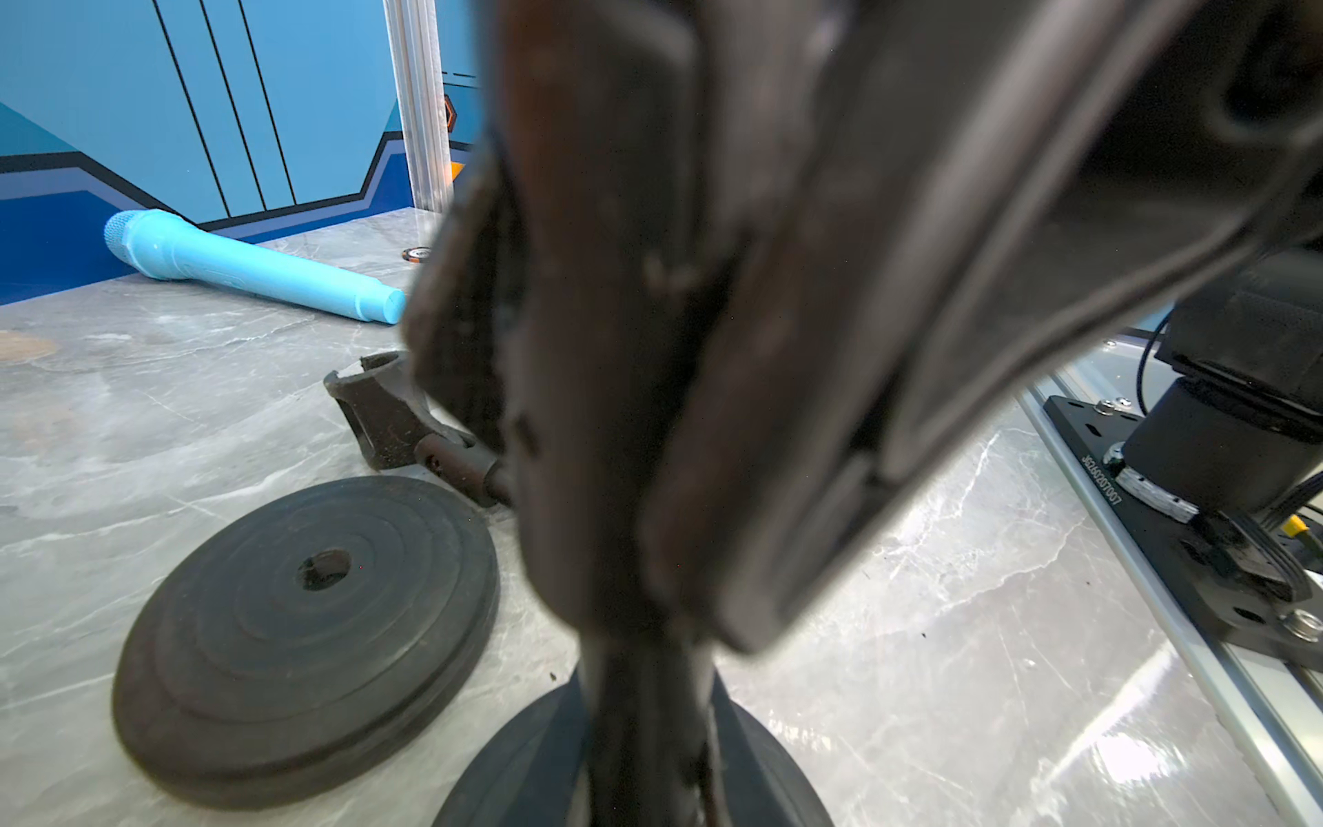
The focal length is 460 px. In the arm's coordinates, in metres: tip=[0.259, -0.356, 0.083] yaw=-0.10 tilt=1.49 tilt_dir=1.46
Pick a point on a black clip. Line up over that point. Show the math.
Black clip: at (378, 416)
Spot straight below the gripper: (620, 822)
Error right in the image ≈ -0.121 m
Error up in the image ≈ 0.126 m
Image right, in the arm's axes = (cos(yaw), sin(yaw)) = (cos(-0.10), sin(-0.10)) = (0.995, -0.100)
Image up, in the arm's axes = (-sin(yaw), cos(yaw)) = (0.100, 0.995)
Move = error right * image right + error up * image up = -0.121 * (0.995, -0.100) + 0.126 * (0.100, 0.995) = (-0.108, 0.137) m
New position = tip + move = (0.259, -0.356) + (-0.108, 0.137) = (0.151, -0.219) m
Distance to move = sqrt((-0.108)^2 + 0.137^2) = 0.174 m
Lined up before moving (within 0.02 m)? 0.174 >= 0.02, so no
